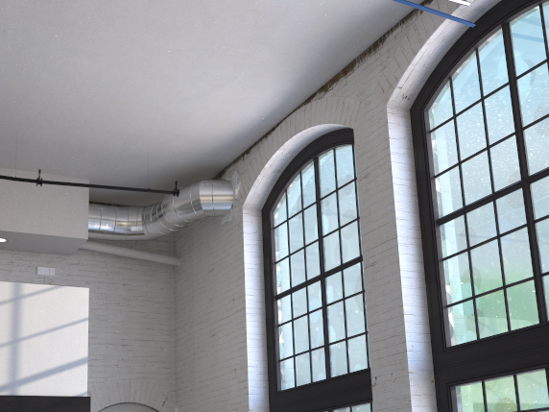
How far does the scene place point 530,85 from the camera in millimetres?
6594

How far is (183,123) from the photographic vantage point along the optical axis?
31.4ft

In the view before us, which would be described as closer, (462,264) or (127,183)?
(462,264)

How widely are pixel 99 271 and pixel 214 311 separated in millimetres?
1939

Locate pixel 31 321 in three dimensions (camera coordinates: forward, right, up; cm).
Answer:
(825, -238, -113)

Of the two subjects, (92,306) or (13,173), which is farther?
(92,306)

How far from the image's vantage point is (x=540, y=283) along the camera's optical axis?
20.4 ft

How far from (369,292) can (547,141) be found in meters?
2.13

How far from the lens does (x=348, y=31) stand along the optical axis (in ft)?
25.7

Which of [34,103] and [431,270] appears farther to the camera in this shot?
[34,103]

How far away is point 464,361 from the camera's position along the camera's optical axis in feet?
22.2

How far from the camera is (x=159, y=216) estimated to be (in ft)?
36.1

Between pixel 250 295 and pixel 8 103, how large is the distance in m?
3.42

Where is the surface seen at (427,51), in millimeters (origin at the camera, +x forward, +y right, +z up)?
(7415, 1313, 1322)

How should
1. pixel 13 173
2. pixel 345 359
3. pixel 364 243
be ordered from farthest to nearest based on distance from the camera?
pixel 13 173, pixel 345 359, pixel 364 243

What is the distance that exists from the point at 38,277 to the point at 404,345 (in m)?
5.89

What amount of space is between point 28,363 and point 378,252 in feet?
11.6

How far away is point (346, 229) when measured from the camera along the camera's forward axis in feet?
28.5

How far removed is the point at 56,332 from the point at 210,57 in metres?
3.08

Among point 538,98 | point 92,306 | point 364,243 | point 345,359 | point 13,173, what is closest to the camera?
point 538,98

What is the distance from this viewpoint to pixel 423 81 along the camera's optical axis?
7.68m

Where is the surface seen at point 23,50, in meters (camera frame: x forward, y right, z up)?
(7.91, -2.31, 1.43)

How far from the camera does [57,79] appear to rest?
8.46 meters
